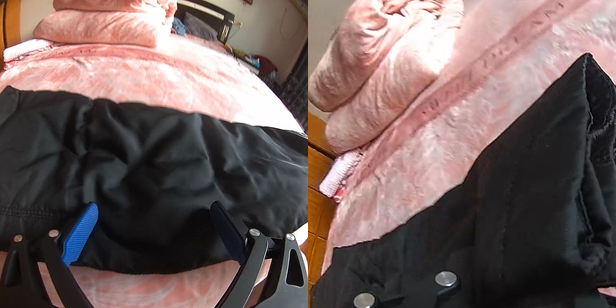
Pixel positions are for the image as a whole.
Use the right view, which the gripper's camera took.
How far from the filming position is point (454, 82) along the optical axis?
0.60 m

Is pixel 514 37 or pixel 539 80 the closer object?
pixel 539 80

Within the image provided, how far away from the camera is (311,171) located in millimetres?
2116

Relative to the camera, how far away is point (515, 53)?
442mm

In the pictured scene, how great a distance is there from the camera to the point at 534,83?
34.8 centimetres

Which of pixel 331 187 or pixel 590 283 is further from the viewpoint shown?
pixel 331 187

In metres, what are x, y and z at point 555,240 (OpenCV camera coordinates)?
(0.028, 0.026, 0.074)

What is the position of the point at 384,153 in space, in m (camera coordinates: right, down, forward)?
(-0.231, -0.003, 0.760)

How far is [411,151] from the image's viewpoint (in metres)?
0.58

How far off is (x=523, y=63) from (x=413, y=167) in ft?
0.94

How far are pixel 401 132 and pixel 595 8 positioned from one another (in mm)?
561

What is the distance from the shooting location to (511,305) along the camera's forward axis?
75 millimetres

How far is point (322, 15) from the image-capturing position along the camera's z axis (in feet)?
5.70

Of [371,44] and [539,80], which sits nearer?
[539,80]

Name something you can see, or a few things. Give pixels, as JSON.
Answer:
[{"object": "pants", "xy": [537, 191]}]

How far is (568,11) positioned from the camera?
378mm

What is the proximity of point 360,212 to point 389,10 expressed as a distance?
0.62 m

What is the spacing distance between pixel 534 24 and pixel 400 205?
429 millimetres
